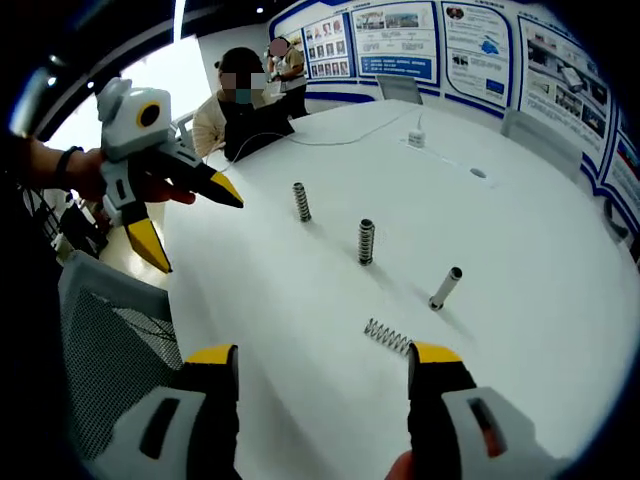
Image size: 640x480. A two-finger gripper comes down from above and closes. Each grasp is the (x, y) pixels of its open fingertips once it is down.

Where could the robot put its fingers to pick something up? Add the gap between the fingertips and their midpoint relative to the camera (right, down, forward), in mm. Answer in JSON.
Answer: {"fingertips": [[420, 285], [467, 296]], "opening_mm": 50, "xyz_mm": [111, 40, 169]}

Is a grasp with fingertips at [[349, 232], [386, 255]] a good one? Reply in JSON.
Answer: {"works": true}

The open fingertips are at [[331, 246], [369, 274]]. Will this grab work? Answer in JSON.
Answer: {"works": false, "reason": "misses"}

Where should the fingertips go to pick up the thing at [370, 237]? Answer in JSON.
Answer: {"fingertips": [[356, 254], [375, 236]]}

